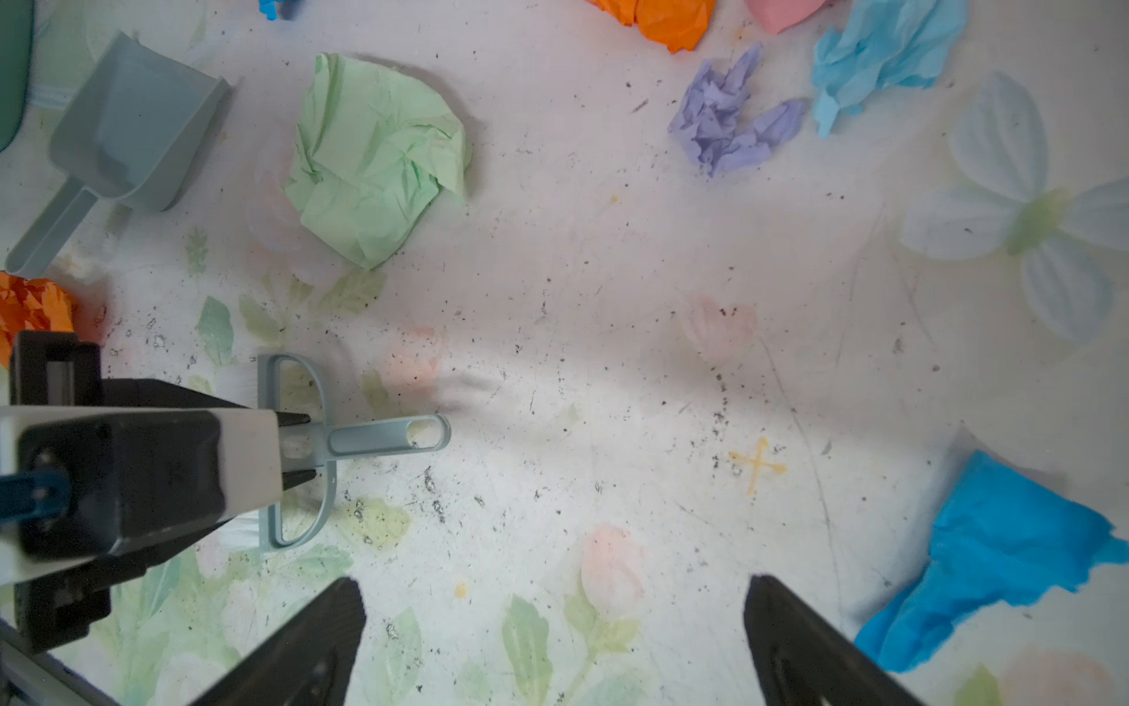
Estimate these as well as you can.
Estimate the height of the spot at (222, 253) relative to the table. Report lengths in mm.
0
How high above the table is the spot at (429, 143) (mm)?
26
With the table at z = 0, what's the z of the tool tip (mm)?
120
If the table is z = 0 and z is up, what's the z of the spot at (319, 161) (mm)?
17
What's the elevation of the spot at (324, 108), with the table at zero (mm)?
21
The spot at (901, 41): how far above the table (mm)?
21
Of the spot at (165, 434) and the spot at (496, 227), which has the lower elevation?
spot at (496, 227)
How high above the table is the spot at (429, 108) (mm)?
19
